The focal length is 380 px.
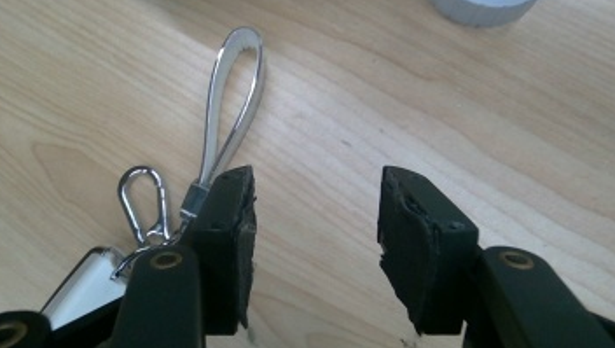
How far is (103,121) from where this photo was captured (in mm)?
179

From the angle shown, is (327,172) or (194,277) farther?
(327,172)

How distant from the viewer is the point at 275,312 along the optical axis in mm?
163

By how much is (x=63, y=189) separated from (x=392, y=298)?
0.159m

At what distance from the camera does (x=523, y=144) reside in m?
0.176

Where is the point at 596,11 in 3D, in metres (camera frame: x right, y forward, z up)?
(0.137, 0.187, 0.077)

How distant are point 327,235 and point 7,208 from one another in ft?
0.498

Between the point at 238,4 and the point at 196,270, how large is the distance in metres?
0.161

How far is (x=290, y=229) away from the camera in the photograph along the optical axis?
0.556 feet

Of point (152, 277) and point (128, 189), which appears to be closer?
point (152, 277)

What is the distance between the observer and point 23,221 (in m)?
0.171

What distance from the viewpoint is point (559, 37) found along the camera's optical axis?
18.5cm

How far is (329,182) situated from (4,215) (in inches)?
6.07

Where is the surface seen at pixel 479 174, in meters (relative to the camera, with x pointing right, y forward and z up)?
(0.077, 0.174, 0.000)

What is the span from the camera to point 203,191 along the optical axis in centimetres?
15.9

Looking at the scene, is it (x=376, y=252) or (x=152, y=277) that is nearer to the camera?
(x=152, y=277)

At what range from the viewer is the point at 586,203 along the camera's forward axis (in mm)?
171

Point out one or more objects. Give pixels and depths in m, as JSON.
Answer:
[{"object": "small chrome snap clip", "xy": [140, 201], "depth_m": 0.172}, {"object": "key fob", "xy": [88, 285], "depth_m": 0.151}]
